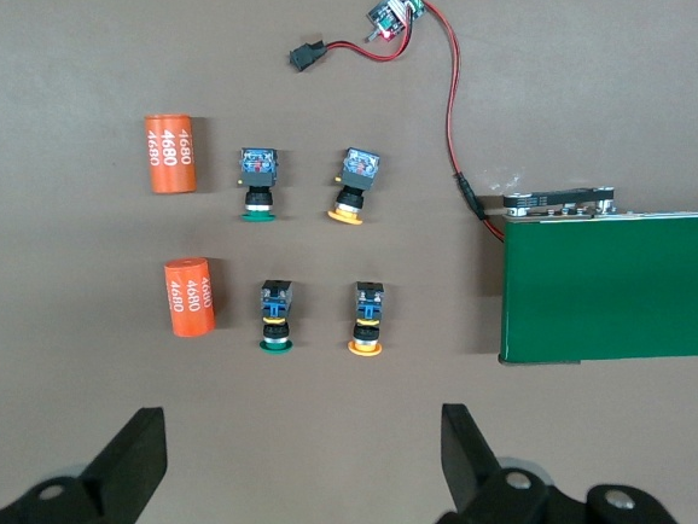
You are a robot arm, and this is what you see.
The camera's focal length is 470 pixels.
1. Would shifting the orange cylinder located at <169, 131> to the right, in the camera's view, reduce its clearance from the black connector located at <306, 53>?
yes
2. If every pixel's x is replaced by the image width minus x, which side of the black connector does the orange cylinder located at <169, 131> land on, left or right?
right
